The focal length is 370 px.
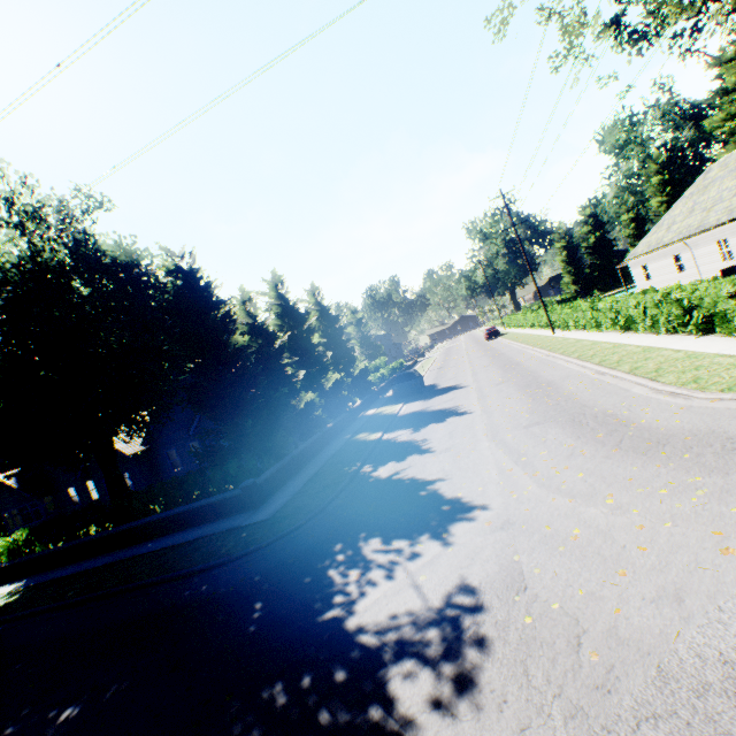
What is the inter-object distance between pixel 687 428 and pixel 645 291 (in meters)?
12.2

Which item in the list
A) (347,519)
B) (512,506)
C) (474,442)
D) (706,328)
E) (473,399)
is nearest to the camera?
(512,506)

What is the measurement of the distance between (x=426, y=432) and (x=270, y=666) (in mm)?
9867

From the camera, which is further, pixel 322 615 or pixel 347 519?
pixel 347 519

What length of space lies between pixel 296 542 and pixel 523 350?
23.2m

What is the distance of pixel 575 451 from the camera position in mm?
7699

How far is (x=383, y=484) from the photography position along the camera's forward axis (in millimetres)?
10141

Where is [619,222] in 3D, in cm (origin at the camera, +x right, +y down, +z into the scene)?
(4690, -2715, 6869)

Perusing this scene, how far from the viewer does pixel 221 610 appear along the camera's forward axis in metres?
6.82

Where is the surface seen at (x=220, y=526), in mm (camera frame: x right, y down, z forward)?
(-4765, 5099, 11867)

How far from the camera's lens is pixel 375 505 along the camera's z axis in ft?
29.2

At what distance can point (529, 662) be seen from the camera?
3.62m

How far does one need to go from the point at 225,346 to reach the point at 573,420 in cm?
1300

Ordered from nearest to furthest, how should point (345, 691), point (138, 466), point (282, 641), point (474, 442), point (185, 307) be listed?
1. point (345, 691)
2. point (282, 641)
3. point (474, 442)
4. point (185, 307)
5. point (138, 466)

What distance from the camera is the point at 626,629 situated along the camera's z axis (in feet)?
11.7

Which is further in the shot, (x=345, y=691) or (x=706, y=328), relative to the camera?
(x=706, y=328)

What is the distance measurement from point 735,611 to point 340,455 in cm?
1268

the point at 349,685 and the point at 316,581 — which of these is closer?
the point at 349,685

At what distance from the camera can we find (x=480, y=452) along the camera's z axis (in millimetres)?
9766

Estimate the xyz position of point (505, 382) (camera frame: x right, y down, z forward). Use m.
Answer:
(6.62, 0.69, 17.73)

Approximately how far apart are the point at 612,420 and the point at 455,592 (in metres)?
6.07

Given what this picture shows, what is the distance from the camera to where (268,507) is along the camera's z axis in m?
11.8

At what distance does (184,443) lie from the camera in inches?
986
